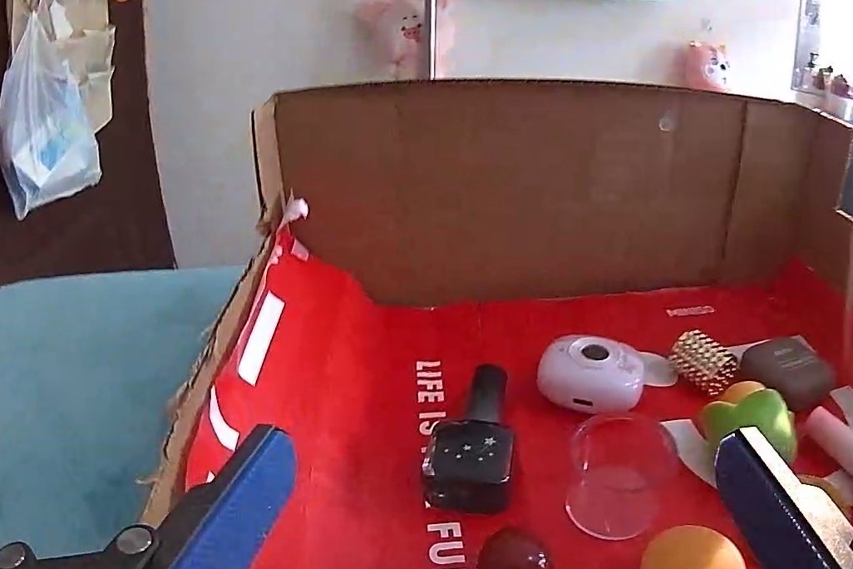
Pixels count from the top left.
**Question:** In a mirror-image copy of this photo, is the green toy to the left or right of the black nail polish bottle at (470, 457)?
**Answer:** left

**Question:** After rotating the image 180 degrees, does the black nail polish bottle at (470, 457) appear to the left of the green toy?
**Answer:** no

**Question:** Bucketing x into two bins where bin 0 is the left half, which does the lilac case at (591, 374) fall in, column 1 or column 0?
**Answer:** column 1

